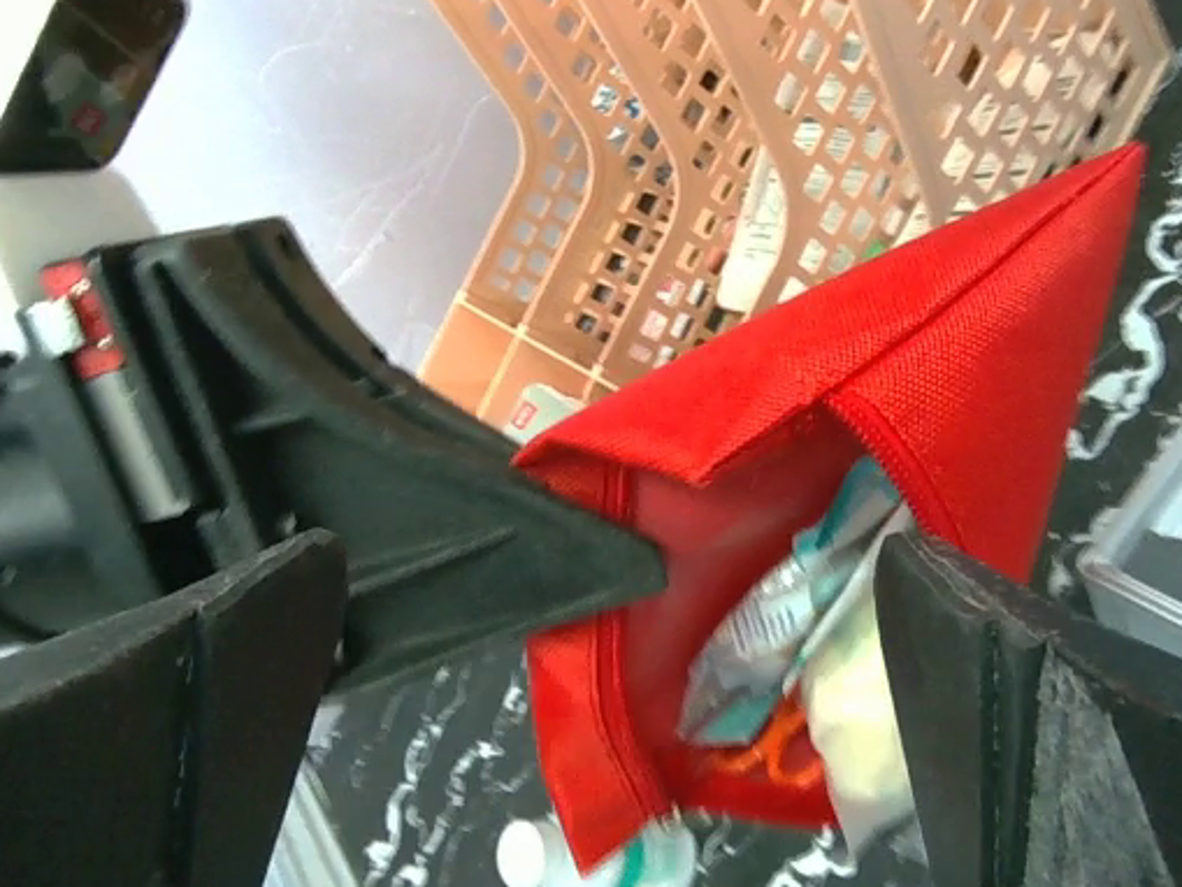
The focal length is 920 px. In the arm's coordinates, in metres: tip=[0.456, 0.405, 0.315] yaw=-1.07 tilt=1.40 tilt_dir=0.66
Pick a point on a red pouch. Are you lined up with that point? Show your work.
Red pouch: at (939, 358)
Where the gripper would land if lowered vertically: (1149, 735)
Offset right in the image ≈ 0.040 m (measured parallel to the ground, though from here the point appears left of the landing spot)
Offset up in the image ≈ 0.041 m
Image right, in the arm's axes = (cos(yaw), sin(yaw)) = (cos(-1.07), sin(-1.07)) = (0.480, -0.877)
Image up, in the arm's axes = (-sin(yaw), cos(yaw)) = (0.877, 0.480)
Move = offset right · image right + offset up · image up = 0.040 · (0.480, -0.877) + 0.041 · (0.877, 0.480) = (0.055, -0.015) m
Target = tip + move = (0.456, 0.405) + (0.055, -0.015) = (0.511, 0.390) m
Distance to move = √(0.055² + (-0.015)²) = 0.057 m
Lined up (within 0.02 m)? 0.057 ≥ 0.02, so no
